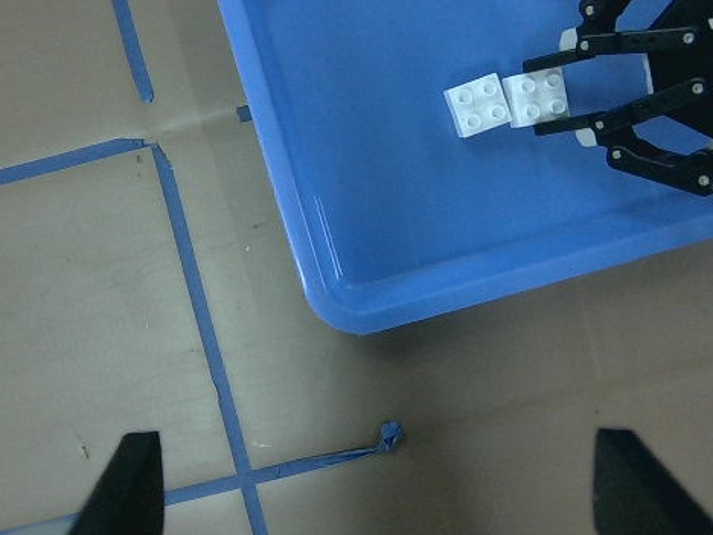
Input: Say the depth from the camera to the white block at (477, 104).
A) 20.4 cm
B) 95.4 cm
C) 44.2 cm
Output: C
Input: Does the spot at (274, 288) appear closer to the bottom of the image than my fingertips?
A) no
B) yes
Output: A
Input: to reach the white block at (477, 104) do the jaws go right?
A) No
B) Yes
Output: B
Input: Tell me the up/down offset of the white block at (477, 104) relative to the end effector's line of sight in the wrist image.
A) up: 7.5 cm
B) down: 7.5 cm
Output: A
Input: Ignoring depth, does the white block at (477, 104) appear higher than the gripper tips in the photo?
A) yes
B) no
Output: A
